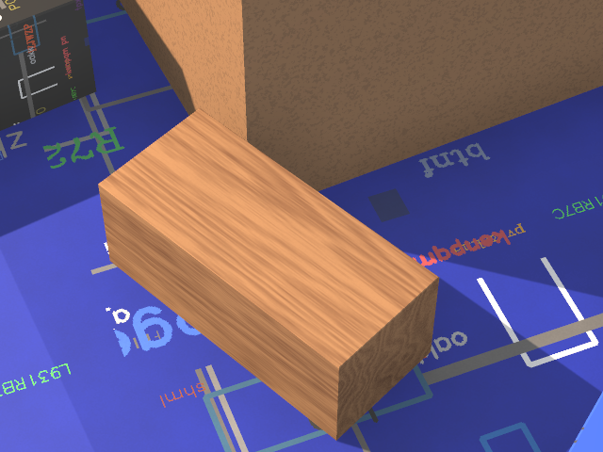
[request] Which of the block @ (269, 270) and the spot at pixel (516, 138) is at the greater distance from the camera?
[reply] The spot at pixel (516, 138)
[request] What's the range from the camera to the spot at pixel (229, 347)? (Unit: mm) Write numbers in words.
[reply] Six hundred nineteen millimetres
[request] need distance the block @ (269, 270) to the spot at pixel (37, 113)
(Unit: mm) Write numbers in words.
[reply] One hundred seventy-four millimetres
